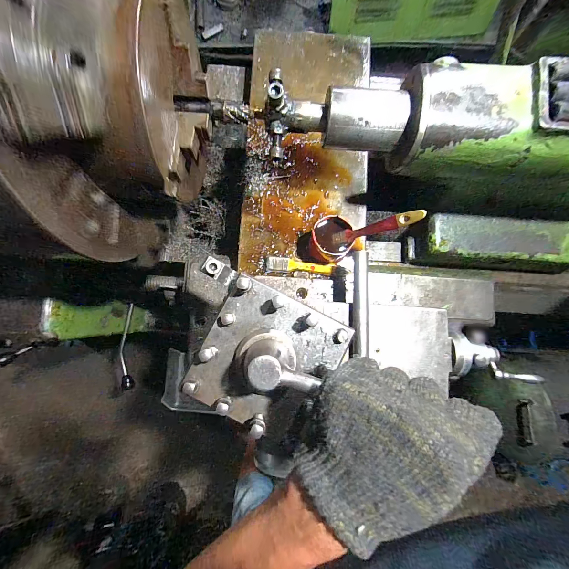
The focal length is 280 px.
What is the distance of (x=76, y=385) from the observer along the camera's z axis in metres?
1.25

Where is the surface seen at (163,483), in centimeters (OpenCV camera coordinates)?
(-51.4, 84.1, 118.4)

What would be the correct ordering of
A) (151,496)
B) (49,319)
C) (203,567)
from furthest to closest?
(151,496), (49,319), (203,567)

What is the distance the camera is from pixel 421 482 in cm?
15.9

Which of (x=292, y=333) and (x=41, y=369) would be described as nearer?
(x=292, y=333)

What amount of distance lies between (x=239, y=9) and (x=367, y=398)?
154.4 cm

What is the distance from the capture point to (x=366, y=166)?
0.49 meters

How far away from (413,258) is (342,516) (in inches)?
18.70

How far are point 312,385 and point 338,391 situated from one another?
0.04 metres

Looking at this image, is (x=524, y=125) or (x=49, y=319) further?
(x=49, y=319)

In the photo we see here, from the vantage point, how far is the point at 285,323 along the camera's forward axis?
295 mm

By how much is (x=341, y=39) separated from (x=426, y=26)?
36.15 inches

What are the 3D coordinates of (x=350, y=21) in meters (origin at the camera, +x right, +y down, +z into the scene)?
(0.251, -0.998, 1.061)

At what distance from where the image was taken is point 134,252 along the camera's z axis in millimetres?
431

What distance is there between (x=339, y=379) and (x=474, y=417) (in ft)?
0.29

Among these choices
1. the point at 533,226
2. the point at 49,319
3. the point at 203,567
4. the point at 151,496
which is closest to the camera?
the point at 203,567

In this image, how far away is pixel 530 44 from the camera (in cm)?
107.4

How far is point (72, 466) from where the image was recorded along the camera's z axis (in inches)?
47.27

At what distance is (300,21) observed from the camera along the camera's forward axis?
46.28 inches

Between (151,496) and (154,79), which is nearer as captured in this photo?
(154,79)

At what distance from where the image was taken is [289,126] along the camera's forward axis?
34.9cm

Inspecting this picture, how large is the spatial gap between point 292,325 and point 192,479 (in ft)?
4.32

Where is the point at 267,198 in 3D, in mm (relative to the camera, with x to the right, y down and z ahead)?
(-29, -146, 475)
